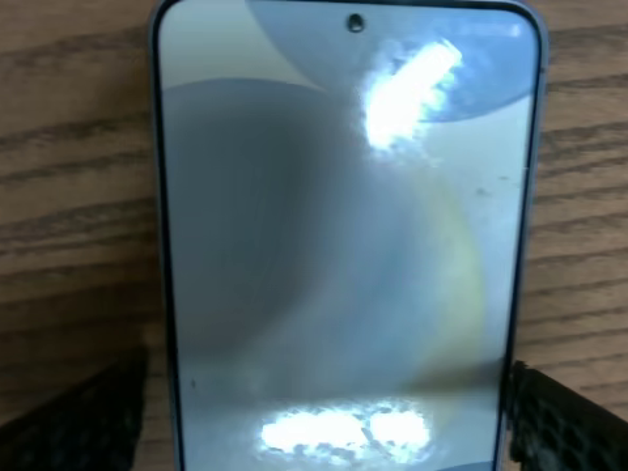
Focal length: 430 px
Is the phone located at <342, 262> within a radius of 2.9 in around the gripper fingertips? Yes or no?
Yes.
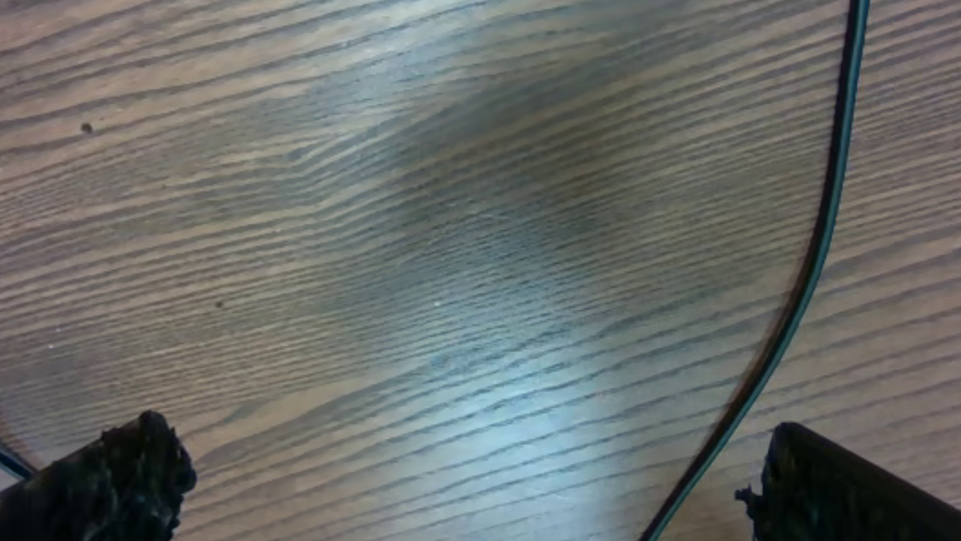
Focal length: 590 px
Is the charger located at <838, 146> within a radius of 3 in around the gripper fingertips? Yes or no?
No.
